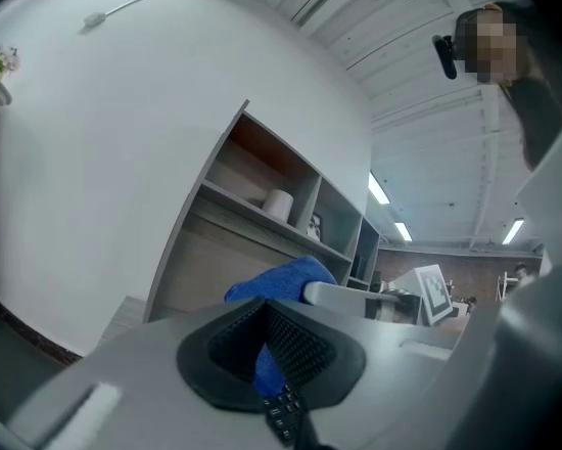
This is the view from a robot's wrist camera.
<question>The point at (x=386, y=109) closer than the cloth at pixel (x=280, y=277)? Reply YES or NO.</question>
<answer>NO.</answer>
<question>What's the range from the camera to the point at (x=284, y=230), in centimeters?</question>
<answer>Around 44.7 cm.</answer>
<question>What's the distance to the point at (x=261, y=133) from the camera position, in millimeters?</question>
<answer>Around 385 mm.</answer>
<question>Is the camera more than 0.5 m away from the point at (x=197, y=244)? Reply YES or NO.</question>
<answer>NO.</answer>
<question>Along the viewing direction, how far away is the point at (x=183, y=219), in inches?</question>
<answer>Around 10.1 in.</answer>
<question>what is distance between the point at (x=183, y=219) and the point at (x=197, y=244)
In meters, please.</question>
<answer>Around 0.159 m.</answer>
